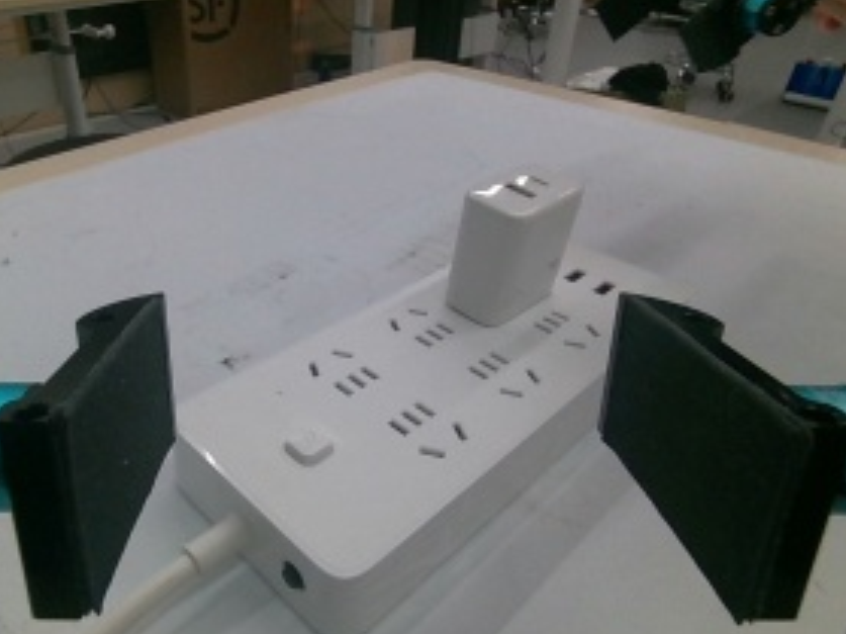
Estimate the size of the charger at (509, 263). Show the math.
Real size ~ 5.9 cm
Opposite edges: (496, 325), (528, 174)
Size in the image = sqrt((528 - 496)**2 + (325 - 174)**2) = 154 px
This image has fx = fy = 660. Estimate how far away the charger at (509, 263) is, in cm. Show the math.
Distance = focal length * real size / size in the image = 660 * 5.9 / 154 = 25.3 cm
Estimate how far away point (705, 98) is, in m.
3.38
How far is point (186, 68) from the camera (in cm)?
262.5
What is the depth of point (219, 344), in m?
0.30
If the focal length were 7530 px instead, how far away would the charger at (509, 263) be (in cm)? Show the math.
Distance = focal length * real size / size in the image = 7530 * 5.9 / 154 = 288.5 cm
